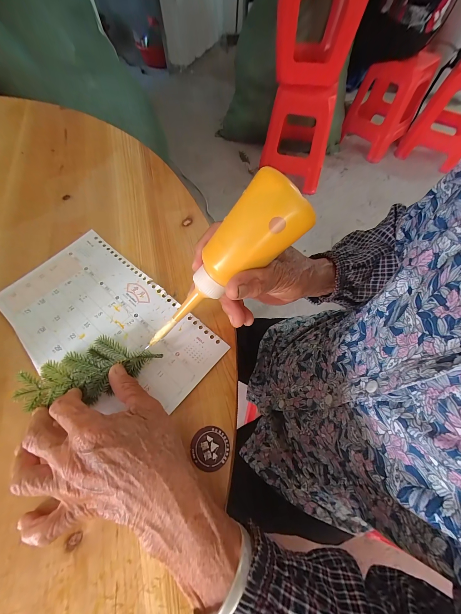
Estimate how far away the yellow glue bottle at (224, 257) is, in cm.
19.9
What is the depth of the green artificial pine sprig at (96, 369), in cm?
23.2
